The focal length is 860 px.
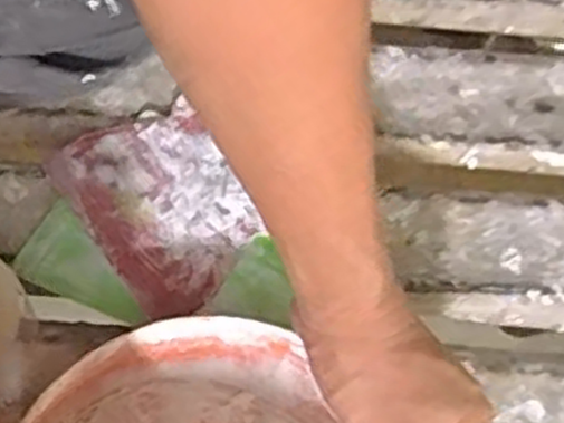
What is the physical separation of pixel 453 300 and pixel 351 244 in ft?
0.622

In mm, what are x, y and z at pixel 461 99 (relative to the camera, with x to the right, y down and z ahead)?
(104, -67, 604)

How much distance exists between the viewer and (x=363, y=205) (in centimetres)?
37.5

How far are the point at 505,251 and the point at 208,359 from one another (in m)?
0.197

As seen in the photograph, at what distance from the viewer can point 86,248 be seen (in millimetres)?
494

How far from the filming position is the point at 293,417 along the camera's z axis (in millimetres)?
497

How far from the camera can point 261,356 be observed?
47.9cm

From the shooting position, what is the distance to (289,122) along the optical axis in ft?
1.143

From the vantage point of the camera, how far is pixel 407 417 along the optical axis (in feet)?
1.325

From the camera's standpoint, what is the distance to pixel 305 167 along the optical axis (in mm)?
360

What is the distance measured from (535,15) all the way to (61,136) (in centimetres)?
31.6

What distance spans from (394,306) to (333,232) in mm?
57

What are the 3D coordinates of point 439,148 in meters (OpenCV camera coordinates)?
(0.090, -0.037, 0.594)

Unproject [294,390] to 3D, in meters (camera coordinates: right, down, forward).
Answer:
(0.006, 0.098, 0.487)

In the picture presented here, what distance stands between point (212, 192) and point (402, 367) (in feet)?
0.558

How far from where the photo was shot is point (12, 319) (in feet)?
1.521

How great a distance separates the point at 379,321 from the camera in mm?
400
